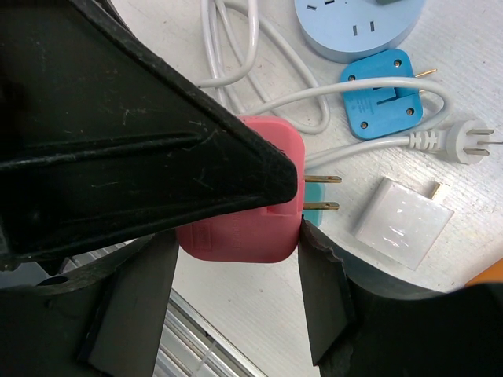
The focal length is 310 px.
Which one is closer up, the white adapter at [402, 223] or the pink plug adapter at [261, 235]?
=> pink plug adapter
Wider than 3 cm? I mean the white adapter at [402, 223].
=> Yes.
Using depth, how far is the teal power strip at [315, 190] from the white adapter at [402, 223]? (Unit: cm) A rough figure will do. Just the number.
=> 7
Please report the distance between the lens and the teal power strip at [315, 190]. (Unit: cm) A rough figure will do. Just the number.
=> 26
